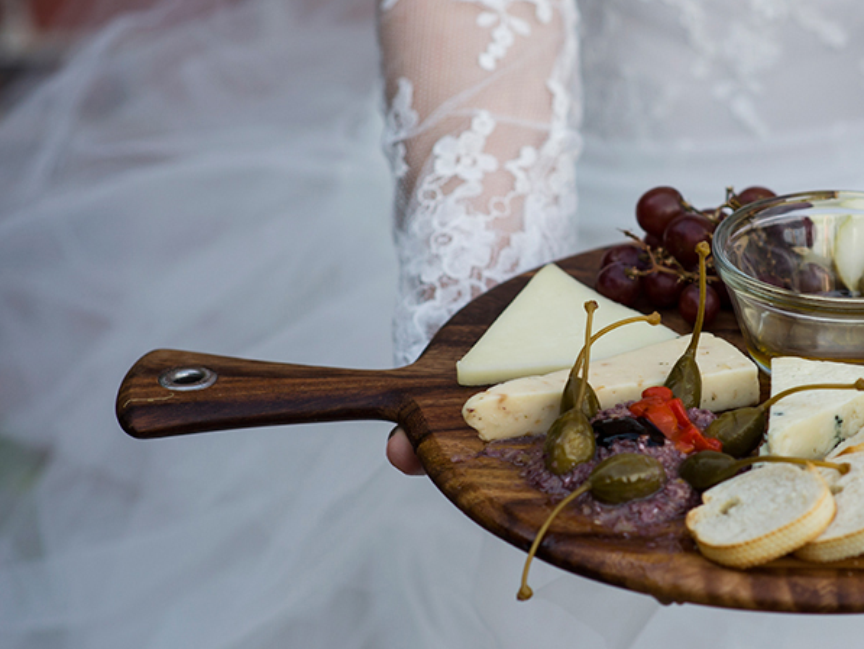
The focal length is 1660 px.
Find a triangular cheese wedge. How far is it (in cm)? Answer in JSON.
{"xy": [550, 331], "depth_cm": 67.2}
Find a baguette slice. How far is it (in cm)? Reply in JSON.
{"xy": [761, 514], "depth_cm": 56.1}
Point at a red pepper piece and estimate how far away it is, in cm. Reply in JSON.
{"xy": [672, 420], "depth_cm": 61.5}
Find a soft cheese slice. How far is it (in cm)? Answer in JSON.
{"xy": [612, 386], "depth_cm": 63.3}
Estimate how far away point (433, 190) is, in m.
0.76
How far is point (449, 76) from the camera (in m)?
0.77
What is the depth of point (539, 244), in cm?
77.5
